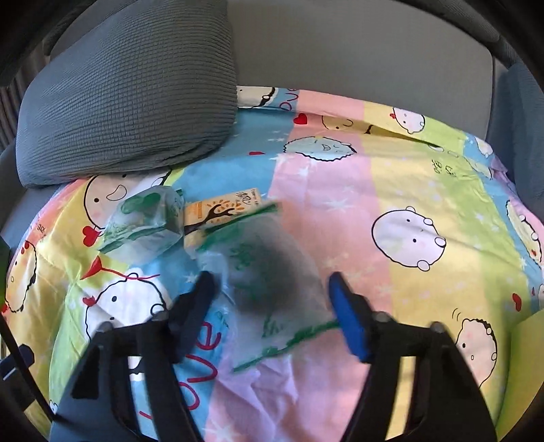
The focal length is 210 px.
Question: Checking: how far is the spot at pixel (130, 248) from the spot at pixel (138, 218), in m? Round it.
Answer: Approximately 0.03 m.

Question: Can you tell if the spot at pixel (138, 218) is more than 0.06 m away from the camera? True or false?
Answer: true

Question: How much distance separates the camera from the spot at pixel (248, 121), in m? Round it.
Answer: It's about 0.36 m away.

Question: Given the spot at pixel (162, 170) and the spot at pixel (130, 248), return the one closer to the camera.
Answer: The spot at pixel (130, 248) is closest.

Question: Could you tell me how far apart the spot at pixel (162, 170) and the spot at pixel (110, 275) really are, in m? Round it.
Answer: Around 0.17 m.

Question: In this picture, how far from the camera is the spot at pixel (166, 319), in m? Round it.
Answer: Roughly 0.07 m.

